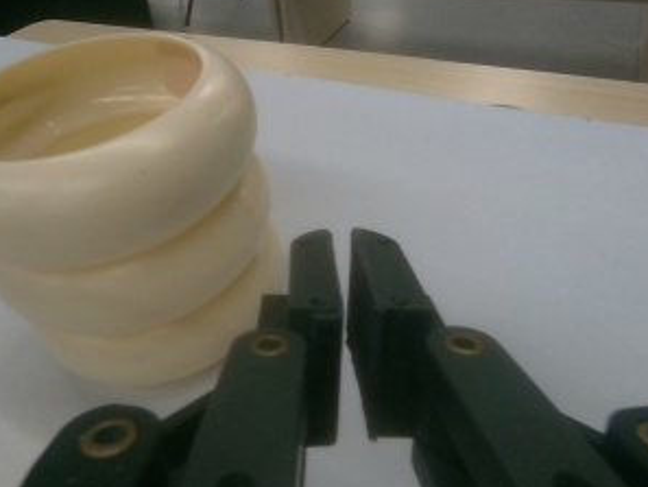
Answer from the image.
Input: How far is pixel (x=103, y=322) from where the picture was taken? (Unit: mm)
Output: 145 mm
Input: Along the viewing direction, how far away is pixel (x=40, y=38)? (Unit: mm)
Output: 502 mm
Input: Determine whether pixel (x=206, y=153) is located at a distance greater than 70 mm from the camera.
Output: yes
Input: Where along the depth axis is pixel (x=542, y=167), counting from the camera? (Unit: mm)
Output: 262 mm
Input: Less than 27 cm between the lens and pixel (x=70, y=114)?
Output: yes
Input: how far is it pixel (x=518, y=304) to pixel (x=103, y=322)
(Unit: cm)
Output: 15.9 cm
